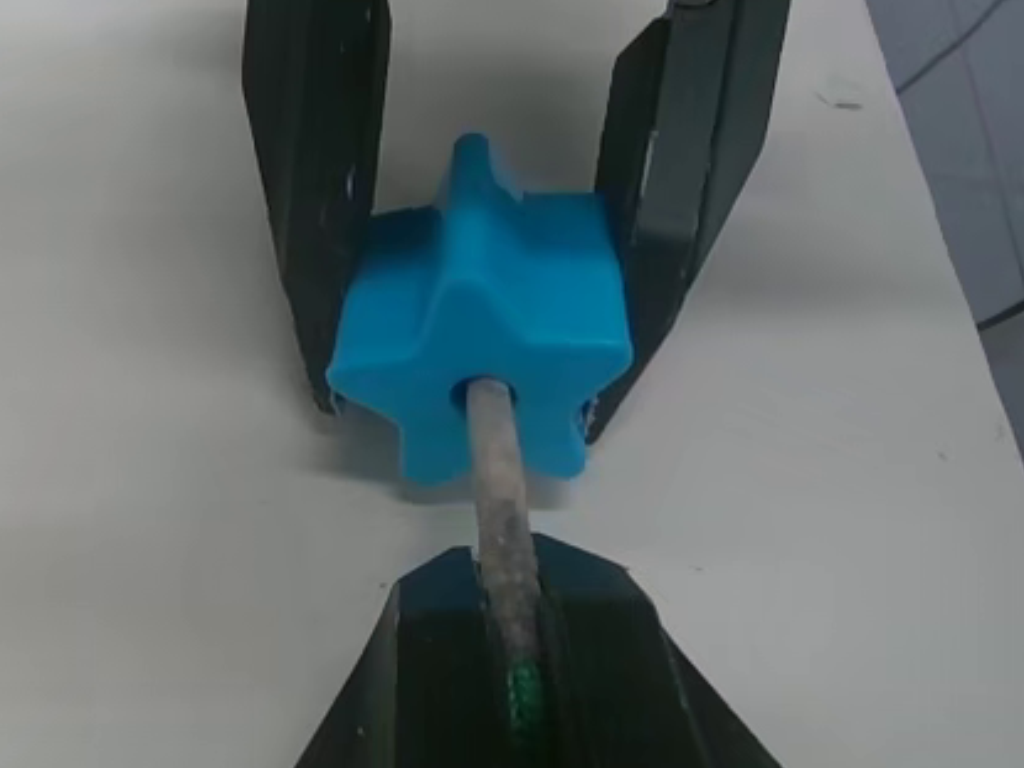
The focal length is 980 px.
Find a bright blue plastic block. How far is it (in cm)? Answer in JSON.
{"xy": [497, 282], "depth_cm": 10.3}
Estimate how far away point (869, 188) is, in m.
0.16
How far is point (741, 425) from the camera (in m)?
0.13
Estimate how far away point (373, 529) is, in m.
0.12
